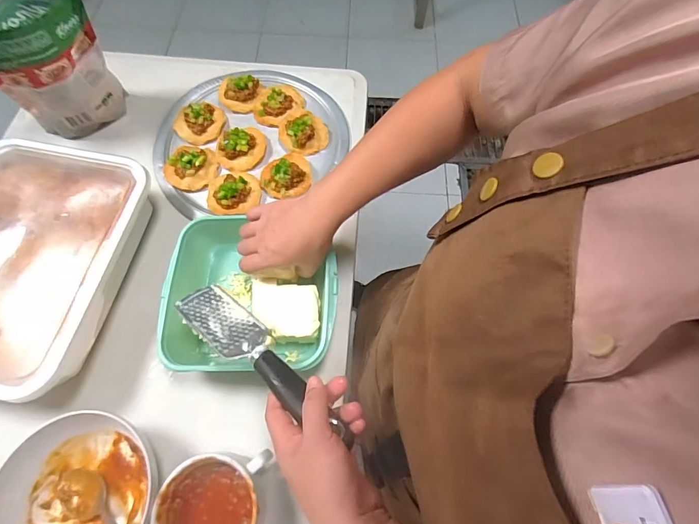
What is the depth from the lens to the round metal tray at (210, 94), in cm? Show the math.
Edge pixels: (152, 168), (340, 107)
True size across the view ~ 32.6 cm
Apparent size = sqrt((340 - 152)**2 + (168 - 107)**2) = 198 px
Focal length ~ 410 px
Depth = focal length * true size / apparent size = 410 * 32.6 / 198 = 67.5 cm
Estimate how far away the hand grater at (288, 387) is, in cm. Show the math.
Edge pixels: (192, 293), (352, 444)
True size across the view ~ 22.0 cm
Apparent size = sqrt((352 - 192)**2 + (444 - 293)**2) = 220 px
Depth = focal length * true size / apparent size = 410 * 22.0 / 220 = 41.0 cm
